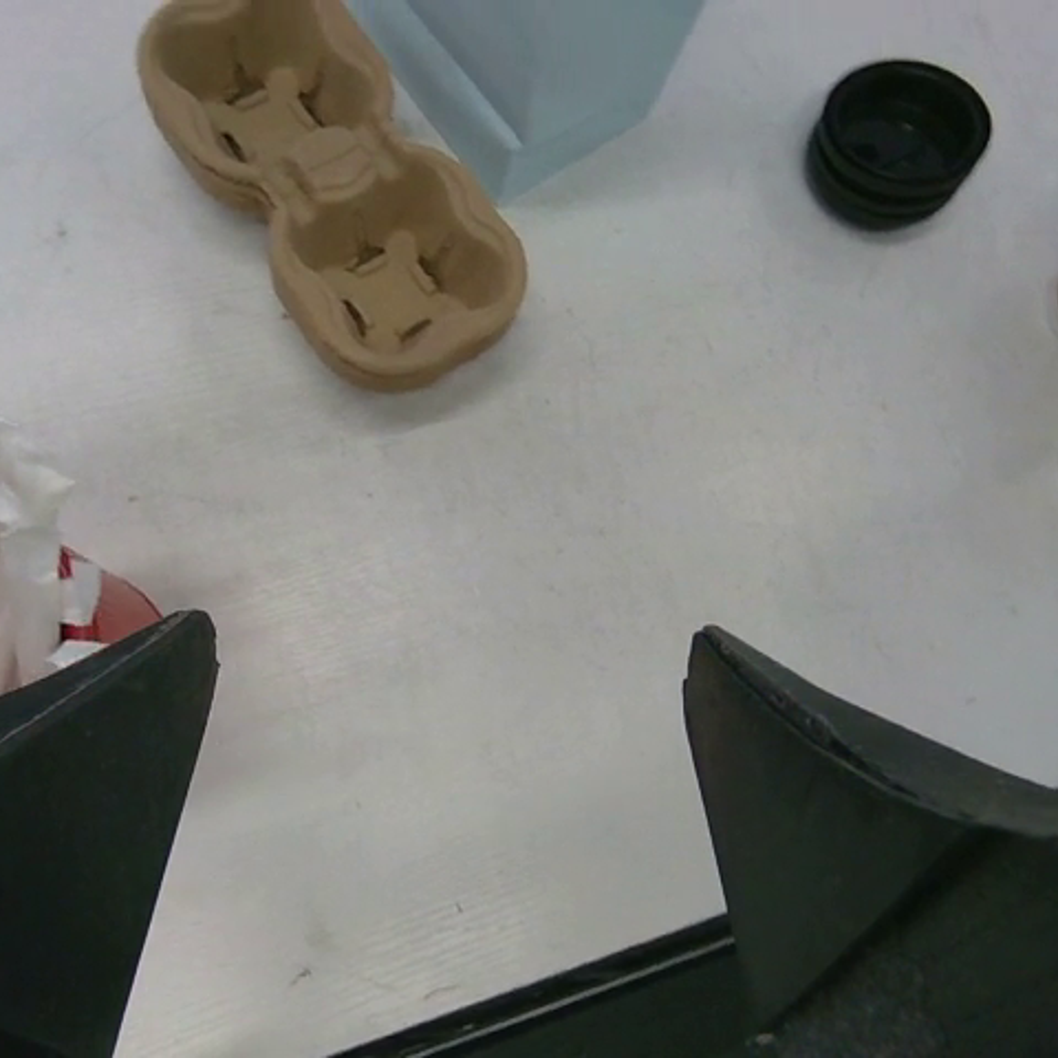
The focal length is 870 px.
If the centre marker had to be moved to sit on the black lid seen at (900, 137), should the marker go left or right?
A: right
B: left
Answer: A
Dragging the black lid to the left in the image: away from the centre or toward the centre?
A: toward the centre
B: away from the centre
Answer: A
